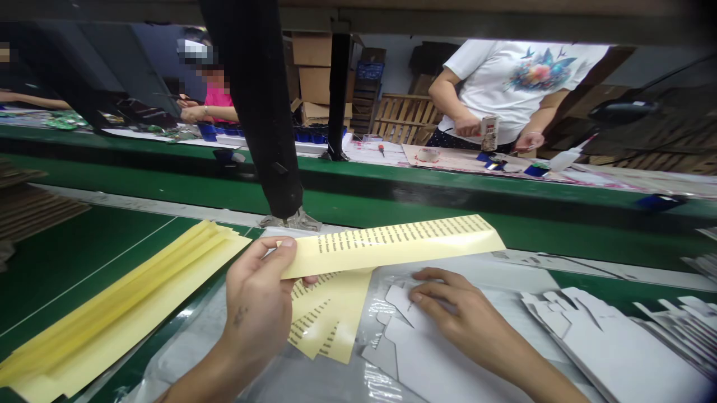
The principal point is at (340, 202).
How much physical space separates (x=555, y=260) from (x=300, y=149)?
781mm

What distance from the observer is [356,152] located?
73.7 centimetres

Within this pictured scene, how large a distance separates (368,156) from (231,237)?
0.596 m

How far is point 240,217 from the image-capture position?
380mm

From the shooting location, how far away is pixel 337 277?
0.265m

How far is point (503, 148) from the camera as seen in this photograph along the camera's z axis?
0.825 metres

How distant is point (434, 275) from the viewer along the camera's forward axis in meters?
0.256

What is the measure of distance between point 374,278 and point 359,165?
0.500m

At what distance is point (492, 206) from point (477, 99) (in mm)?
621

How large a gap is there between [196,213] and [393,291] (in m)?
0.430

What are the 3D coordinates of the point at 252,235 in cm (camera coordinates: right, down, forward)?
(-16.7, 8.2, 33.5)

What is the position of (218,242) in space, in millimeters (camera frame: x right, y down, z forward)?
(-207, 89, 300)

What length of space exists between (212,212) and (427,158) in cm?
74.3

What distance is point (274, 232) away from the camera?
33.7 centimetres

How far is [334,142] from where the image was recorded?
603mm

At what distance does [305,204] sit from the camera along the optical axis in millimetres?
435

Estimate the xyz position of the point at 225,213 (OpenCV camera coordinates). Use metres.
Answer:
(-0.256, 0.031, 0.393)

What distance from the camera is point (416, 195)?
0.503 meters
